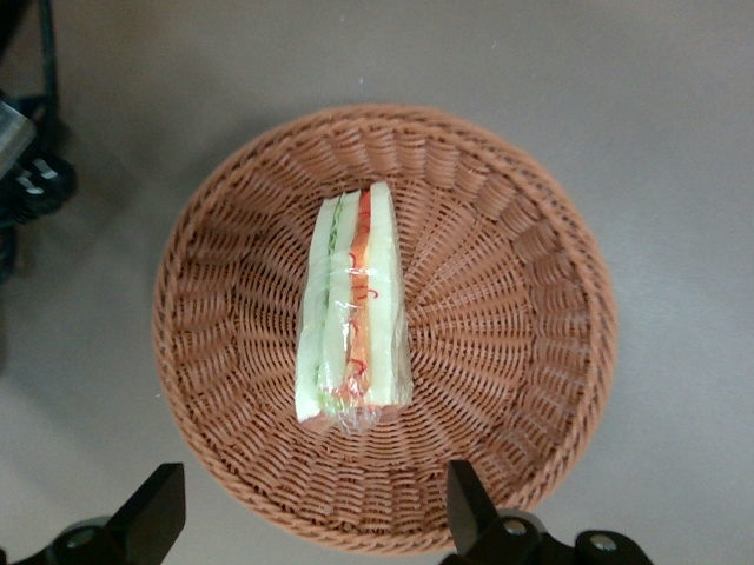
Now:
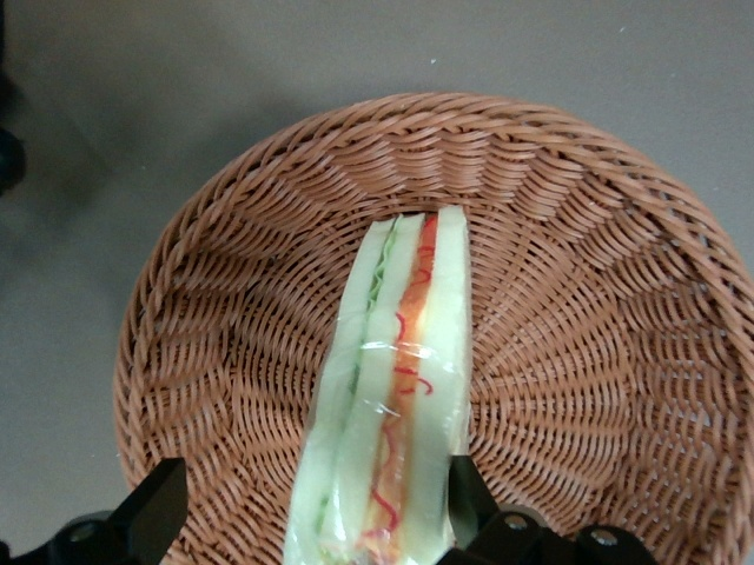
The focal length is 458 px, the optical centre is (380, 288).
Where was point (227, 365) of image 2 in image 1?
[232, 316]
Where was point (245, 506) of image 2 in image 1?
[253, 421]
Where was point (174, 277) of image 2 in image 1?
[188, 248]
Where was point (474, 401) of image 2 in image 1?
[410, 325]
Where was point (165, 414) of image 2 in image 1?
[189, 351]
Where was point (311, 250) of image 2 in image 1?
[285, 225]
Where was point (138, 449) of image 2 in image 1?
[172, 373]
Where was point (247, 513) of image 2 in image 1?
[255, 426]
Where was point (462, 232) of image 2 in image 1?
[388, 197]
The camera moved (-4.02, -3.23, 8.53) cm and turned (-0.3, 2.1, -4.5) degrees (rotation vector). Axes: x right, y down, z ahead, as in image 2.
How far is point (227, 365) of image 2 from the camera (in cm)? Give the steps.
In image 1: (232, 316)
Lens distortion: small
Without the rotation = (232, 316) rotated by (0.3, -2.1, 4.5) degrees = (212, 301)
Parallax in y = 301 − 365 = -64 px
Pixels from centre = 301 − 288 = 13 px
Depth = (focal length × move down − pixels from centre × move ahead) / parallax = (458 × (-3.23) − 13 × 8.53) / (-64) = (-1479.34 − 110.89) / (-64) = -1590.23 / (-64) = 24.8 cm
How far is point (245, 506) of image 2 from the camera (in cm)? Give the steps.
In image 1: (253, 421)
Lens distortion: small
Without the rotation = (253, 421) rotated by (0.3, -2.1, 4.5) degrees = (225, 409)
Parallax in y = 409 − 506 = -97 px
Pixels from centre = 409 − 288 = 121 px
Depth = (focal length × move down − pixels from centre × move ahead) / parallax = (458 × (-3.23) − 121 × 8.53) / (-97) = (-1479.34 − 1032.13) / (-97) = -2511.47 / (-97) = 25.9 cm
